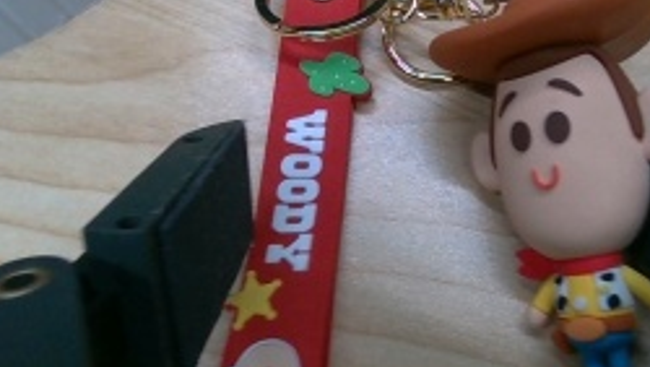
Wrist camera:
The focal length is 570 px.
Depth estimate for the red strap at x=295, y=219, please.
Answer: Approximately 10.4 cm
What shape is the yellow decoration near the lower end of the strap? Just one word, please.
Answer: Star
Which is closest to the camera between the spot at x=581, y=131 and the spot at x=461, y=266?
Answer: The spot at x=581, y=131
Can you see whether the spot at x=167, y=175 or the spot at x=230, y=32 is farther from the camera?
Answer: The spot at x=230, y=32
What's the range from the camera to the keychain at x=568, y=173?
Answer: Approximately 8.4 cm
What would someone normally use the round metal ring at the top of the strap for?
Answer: It is normally used to hold keys or to attach the strap to something like a bag.
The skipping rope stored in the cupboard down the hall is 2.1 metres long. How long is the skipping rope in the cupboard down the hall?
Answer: The skipping rope is 2.1 metres long.
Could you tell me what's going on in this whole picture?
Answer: A cowboy figure with a brown hat and a red strap reading "WOODY" lie on a pale wood-grain surface, with gold-coloured metal rings near the top. The strap is decorated with a green cactus and a yellow star. Dark gripper parts reach in from the lower left.
